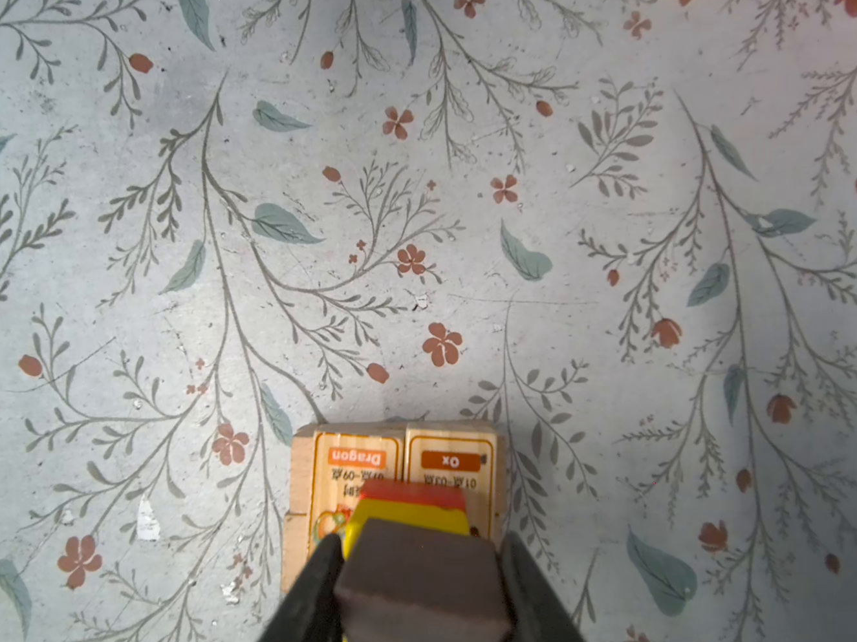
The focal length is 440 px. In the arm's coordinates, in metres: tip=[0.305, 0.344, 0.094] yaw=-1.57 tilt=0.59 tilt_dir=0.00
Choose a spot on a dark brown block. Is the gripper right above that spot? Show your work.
Dark brown block: at (422, 602)
Spot straight below the gripper: (417, 558)
Offset right in the image ≈ 0.001 m
Offset up in the image ≈ 0.001 m
Image right, in the arm's axes = (cos(yaw), sin(yaw)) = (cos(-1.57), sin(-1.57)) = (0.001, -1.000)
Image up, in the arm's axes = (-sin(yaw), cos(yaw)) = (1.000, 0.001)
Move = offset right * image right + offset up * image up = 0.001 * (0.001, -1.000) + 0.001 * (1.000, 0.001) = (0.001, -0.001) m
Goal = tip + move = (0.305, 0.344) + (0.001, -0.001) = (0.306, 0.343) m
Distance to move = sqrt(0.001^2 + (-0.001)^2) = 0.001 m
Lined up (within 0.02 m)? 0.001 < 0.02, so yes
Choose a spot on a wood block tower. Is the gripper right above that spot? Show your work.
Wood block tower: at (448, 461)
Spot straight below the gripper: (417, 558)
Offset right in the image ≈ 0.010 m
Offset up in the image ≈ 0.011 m
Image right, in the arm's axes = (cos(yaw), sin(yaw)) = (cos(-1.57), sin(-1.57)) = (0.001, -1.000)
Image up, in the arm's axes = (-sin(yaw), cos(yaw)) = (1.000, 0.001)
Move = offset right * image right + offset up * image up = 0.010 * (0.001, -1.000) + 0.011 * (1.000, 0.001) = (0.011, -0.010) m
Goal = tip + move = (0.305, 0.344) + (0.011, -0.010) = (0.316, 0.334) m
Distance to move = sqrt(0.011^2 + (-0.010)^2) = 0.015 m
Lined up (within 0.02 m)? 0.015 < 0.02, so yes
